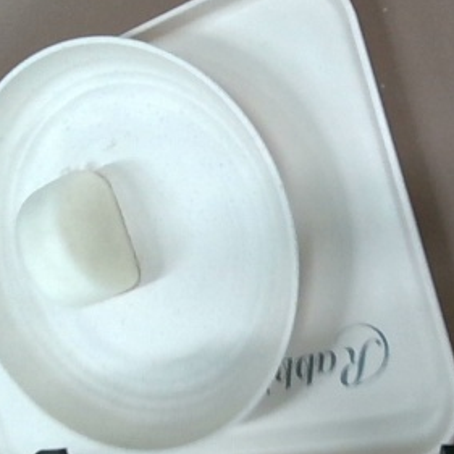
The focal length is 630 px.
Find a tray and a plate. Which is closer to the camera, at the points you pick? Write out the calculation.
Tray: at (364, 398), depth ≈ 28.0 cm
Plate: at (152, 365), depth ≈ 32.4 cm
Depths: 28.0 < 32.4
Answer: tray
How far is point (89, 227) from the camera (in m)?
0.284
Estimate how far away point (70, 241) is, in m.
0.276
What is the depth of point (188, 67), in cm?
26.0
